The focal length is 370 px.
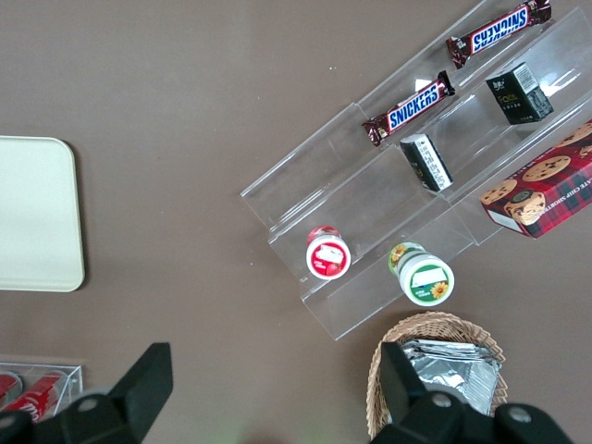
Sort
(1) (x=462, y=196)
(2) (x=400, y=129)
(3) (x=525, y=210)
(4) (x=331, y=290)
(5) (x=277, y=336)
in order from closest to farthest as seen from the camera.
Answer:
(3) (x=525, y=210), (1) (x=462, y=196), (2) (x=400, y=129), (4) (x=331, y=290), (5) (x=277, y=336)

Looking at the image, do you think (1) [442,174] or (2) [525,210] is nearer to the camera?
(2) [525,210]

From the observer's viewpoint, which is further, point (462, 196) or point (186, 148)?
point (186, 148)

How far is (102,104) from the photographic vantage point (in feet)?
1.861

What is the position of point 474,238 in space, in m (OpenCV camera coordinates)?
(0.239, 0.026, 0.508)

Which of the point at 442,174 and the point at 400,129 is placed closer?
the point at 442,174

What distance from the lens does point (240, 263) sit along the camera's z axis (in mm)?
620

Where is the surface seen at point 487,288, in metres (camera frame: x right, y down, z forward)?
(0.321, 0.119, 0.636)

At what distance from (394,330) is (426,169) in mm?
294

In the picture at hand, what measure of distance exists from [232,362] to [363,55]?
55.7 cm

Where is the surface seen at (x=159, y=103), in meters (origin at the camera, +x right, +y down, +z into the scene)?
(-0.219, -0.179, 0.567)

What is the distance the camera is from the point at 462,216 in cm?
51.9

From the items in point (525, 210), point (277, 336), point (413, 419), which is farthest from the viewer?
point (277, 336)

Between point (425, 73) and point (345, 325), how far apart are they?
397mm

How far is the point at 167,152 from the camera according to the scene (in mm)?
583

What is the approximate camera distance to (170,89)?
1.849 ft

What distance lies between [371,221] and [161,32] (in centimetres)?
43.0

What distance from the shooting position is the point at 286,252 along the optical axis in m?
0.561

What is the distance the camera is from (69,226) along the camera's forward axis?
23.70 inches

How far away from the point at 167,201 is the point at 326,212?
0.851 feet

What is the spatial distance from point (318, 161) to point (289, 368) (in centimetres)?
37.1

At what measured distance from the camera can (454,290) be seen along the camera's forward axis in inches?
24.89

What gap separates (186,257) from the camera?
2.026 ft
